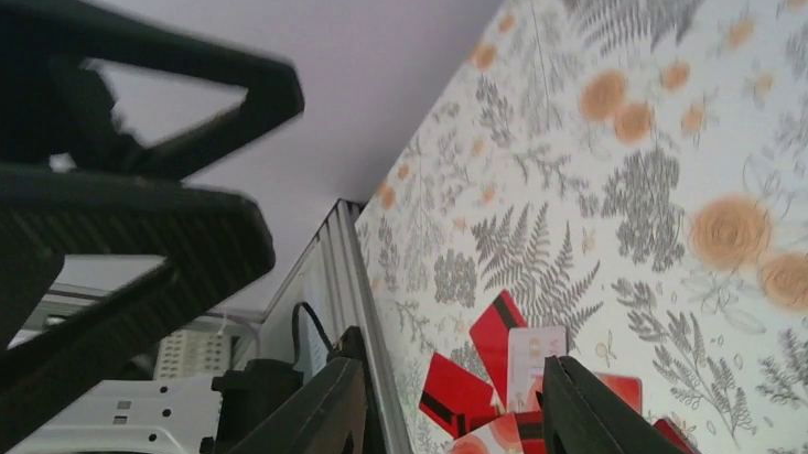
Question: How far forward must the end effector still travel before its fingertips draw level with the white VIP card? A rough figure will do.
Answer: About 20 centimetres.

Question: Does the end effector need a leftward or rightward shift to align with the white VIP card?
Answer: Right.

